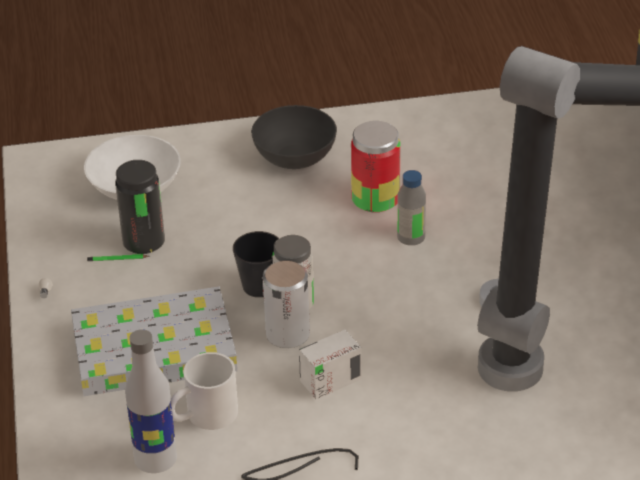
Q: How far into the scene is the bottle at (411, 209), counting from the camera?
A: 2.69m
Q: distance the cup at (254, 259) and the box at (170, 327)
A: 0.20m
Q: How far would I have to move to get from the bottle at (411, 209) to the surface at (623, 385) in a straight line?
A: 0.44m
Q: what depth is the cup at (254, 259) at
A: 2.67m
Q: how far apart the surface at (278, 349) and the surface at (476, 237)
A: 0.40m
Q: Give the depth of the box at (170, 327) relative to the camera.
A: 2.55m
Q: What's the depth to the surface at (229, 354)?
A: 2.50m
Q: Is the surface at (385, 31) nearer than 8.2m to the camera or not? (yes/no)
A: Yes
